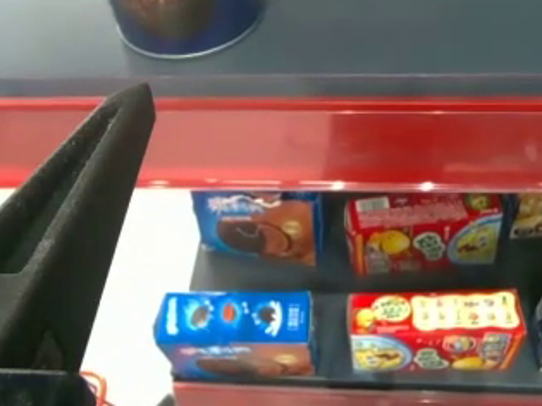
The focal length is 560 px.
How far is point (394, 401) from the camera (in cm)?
51.8
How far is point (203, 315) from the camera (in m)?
0.486
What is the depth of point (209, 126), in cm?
21.7
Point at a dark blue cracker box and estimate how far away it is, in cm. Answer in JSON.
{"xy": [233, 334], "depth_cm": 47.5}
